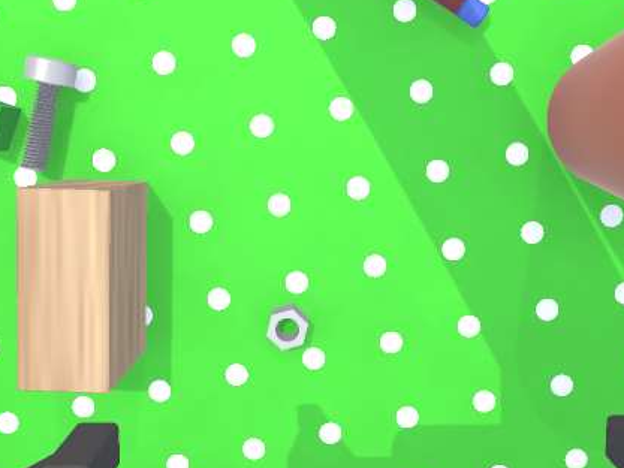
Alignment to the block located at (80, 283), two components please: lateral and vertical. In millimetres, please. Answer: left 96; up 10
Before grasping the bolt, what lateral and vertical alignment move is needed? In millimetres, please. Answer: left 121; up 74
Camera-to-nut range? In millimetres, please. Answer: 229
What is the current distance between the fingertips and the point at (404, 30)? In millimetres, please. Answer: 166
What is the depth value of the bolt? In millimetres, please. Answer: 216
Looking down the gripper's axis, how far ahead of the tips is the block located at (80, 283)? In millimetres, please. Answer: 83
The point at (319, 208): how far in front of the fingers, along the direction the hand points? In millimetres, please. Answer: 122
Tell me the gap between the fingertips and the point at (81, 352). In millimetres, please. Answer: 128
